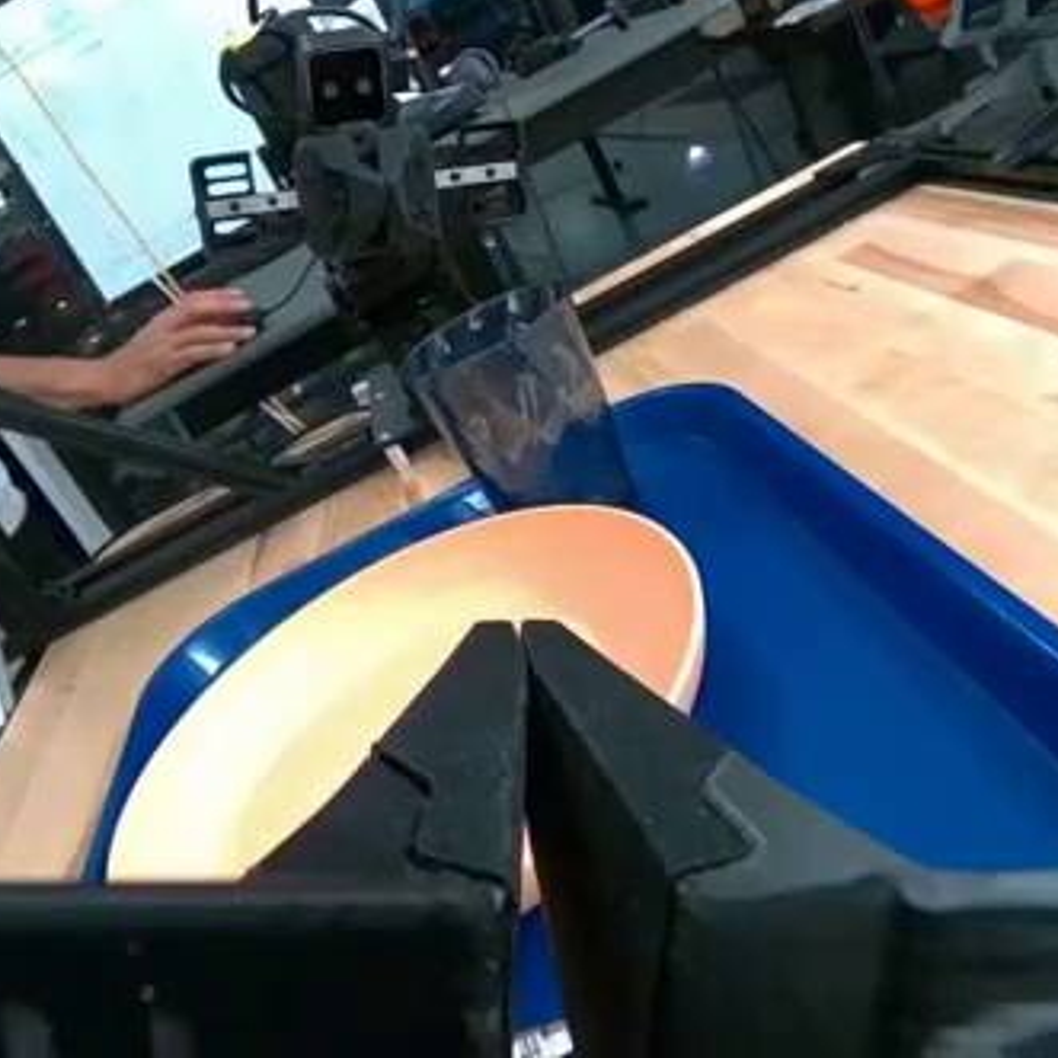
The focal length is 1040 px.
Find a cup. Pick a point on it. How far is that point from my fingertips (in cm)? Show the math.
Where the fingertips would meet: pixel (531, 658), depth ≈ 10.9 cm
Cup: pixel (506, 381), depth ≈ 47.8 cm
Ahead = object depth − fingertip depth = 47.8 − 10.9 = 36.9 cm
Right of the fingertips ≈ 2.4 cm
Down from the fingertips ≈ -6.5 cm
Total distance = √(ahead² + right² + down²) = √(36.9² + 2.4² + (-6.5)²) = 37.5 cm
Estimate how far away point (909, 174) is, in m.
0.730
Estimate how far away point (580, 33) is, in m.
1.369
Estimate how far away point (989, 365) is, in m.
0.478
